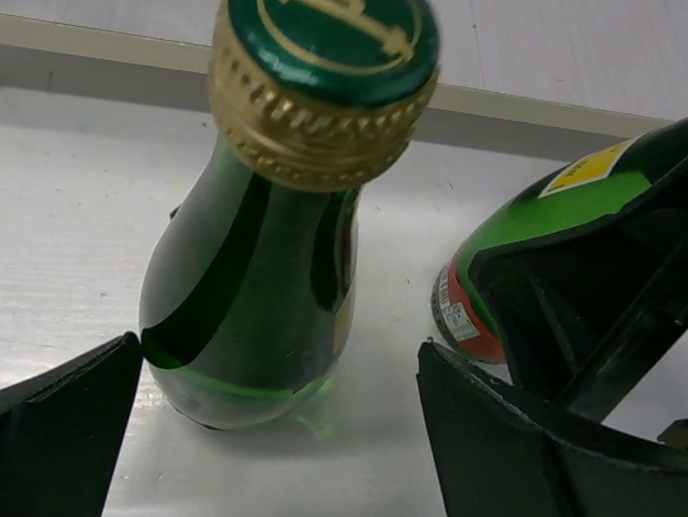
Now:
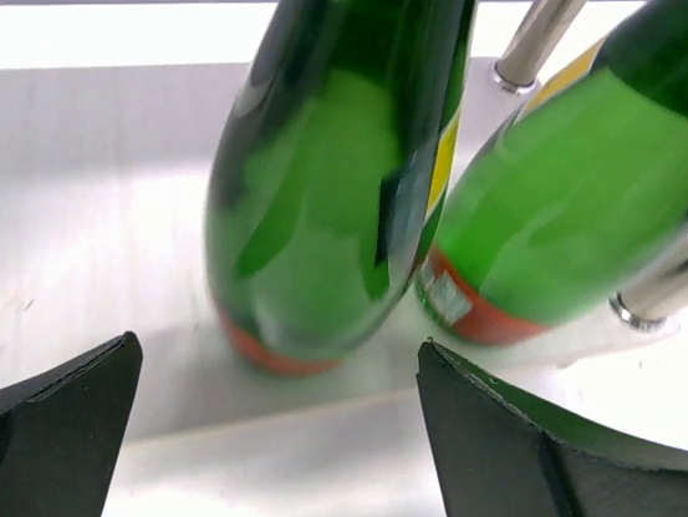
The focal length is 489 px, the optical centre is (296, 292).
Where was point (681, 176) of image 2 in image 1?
out of view
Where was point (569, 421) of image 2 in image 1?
on the gripper
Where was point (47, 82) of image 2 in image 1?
out of view
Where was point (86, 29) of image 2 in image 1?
out of view
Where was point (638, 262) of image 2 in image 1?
out of view
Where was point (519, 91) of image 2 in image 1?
out of view
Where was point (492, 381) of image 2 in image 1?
on the gripper
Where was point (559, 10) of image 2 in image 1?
out of view
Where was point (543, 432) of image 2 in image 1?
on the gripper
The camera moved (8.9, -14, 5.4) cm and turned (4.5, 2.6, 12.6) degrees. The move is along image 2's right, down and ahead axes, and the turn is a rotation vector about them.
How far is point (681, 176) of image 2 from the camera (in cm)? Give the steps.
In image 1: out of view, so can't triangulate
Estimated depth ≈ 12.6 cm
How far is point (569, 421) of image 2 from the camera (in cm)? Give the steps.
In image 1: it moves with the camera, so can't triangulate
Estimated depth ≈ 8.5 cm
